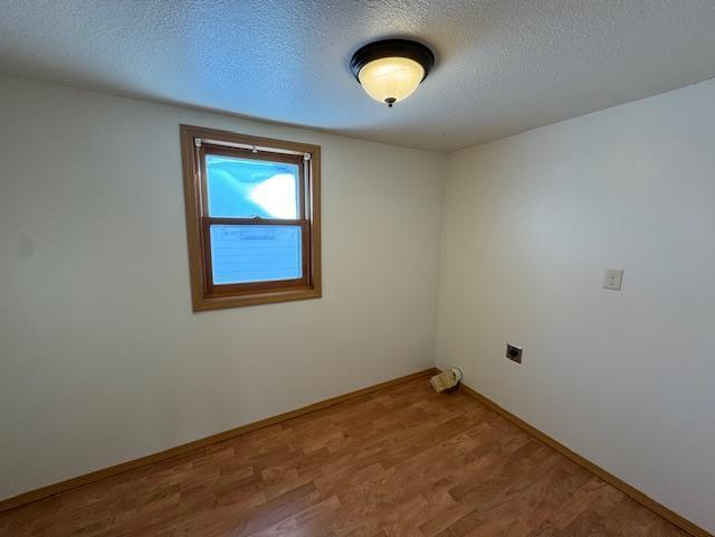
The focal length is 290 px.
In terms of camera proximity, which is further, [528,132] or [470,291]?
[470,291]

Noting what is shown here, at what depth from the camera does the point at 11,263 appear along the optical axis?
142 cm

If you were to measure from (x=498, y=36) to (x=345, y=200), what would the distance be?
1405mm

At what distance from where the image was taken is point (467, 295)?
259 cm

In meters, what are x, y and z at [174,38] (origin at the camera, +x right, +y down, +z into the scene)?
(-0.67, -0.84, 1.07)

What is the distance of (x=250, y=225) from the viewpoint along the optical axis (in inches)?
80.1

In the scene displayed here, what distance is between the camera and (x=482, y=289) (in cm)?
245

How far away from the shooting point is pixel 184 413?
1.90 metres

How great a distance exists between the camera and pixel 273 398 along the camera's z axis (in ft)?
7.16

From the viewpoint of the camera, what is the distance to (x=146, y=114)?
1620mm

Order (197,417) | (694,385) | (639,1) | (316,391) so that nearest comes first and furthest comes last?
(639,1)
(694,385)
(197,417)
(316,391)

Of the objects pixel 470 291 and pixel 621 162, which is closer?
pixel 621 162

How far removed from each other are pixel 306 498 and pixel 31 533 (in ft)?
4.27

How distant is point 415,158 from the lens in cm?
256

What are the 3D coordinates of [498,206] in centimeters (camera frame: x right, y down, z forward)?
(111, -49, 228)

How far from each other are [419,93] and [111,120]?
1630 mm

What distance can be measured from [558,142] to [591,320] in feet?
3.73

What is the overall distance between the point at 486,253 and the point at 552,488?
1.56 meters

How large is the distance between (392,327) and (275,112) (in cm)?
192

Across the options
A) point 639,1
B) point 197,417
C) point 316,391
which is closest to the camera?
point 639,1

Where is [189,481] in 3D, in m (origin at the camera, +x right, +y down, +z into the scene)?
(-0.98, 1.24, 1.70)

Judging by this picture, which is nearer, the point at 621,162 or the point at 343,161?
the point at 621,162

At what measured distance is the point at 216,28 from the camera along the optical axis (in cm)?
101
